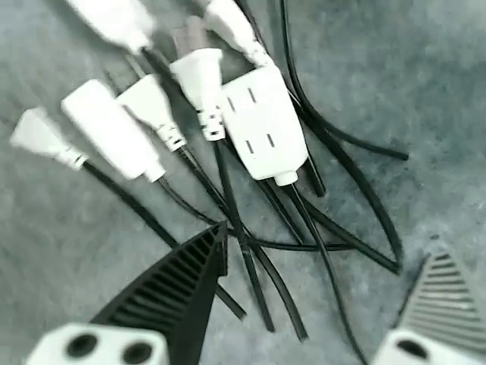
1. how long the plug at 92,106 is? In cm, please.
6.4 cm
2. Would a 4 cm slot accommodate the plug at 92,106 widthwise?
yes
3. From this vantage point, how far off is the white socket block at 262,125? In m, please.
0.173 m
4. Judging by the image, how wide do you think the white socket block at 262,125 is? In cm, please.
3.5 cm
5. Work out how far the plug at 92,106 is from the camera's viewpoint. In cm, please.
18.4 cm
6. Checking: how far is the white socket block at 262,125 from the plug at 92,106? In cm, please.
9.2 cm
